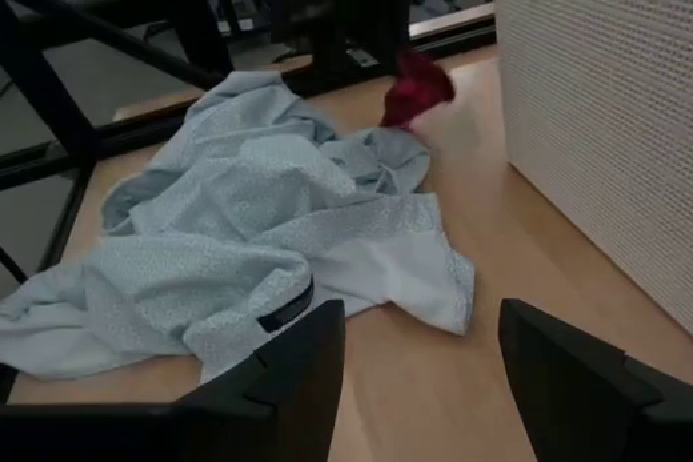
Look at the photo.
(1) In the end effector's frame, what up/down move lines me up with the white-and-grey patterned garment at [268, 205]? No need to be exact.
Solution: 0.04 meters down
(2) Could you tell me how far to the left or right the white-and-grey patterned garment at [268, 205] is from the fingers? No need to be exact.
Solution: 0.10 meters to the left
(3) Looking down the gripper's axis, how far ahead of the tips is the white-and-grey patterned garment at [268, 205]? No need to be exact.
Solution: 0.22 meters
